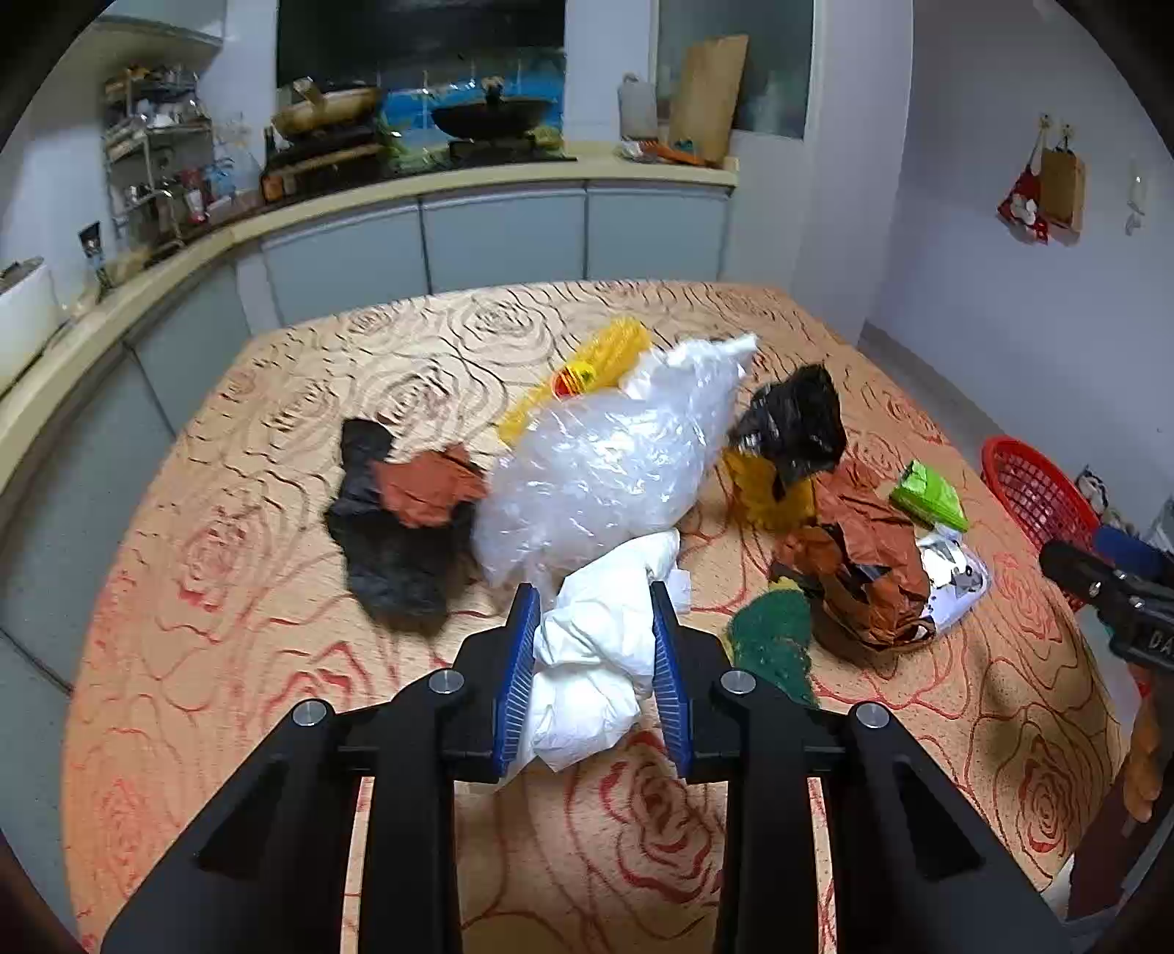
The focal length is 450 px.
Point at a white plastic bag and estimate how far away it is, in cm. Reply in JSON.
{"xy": [605, 468], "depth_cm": 14.4}
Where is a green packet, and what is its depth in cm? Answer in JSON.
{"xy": [923, 492], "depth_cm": 21.6}
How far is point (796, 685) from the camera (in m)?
0.136
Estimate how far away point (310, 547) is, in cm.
20.7
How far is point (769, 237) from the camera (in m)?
0.867
